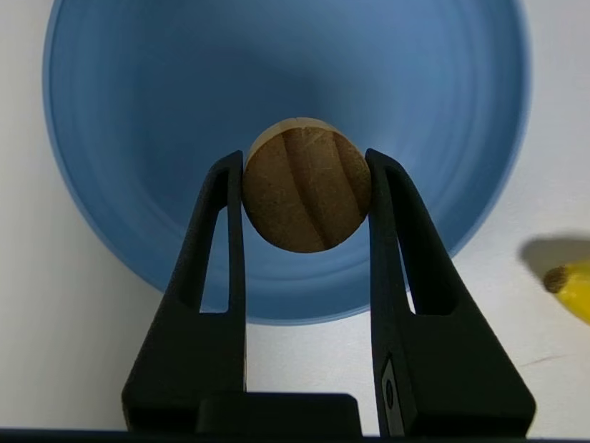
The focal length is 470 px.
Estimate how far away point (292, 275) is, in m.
0.220
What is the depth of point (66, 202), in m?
0.232
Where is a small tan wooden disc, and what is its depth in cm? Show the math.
Pixel: (306, 190)
Edges: (306, 118), (306, 252)
Size in pixels = 252 - 118 = 134 px
Actual size ≈ 3.5 cm
Distance = focal length · actual size / size in pixels = 470 · 3.5 / 134 = 12.3 cm
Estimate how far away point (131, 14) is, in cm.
20.9
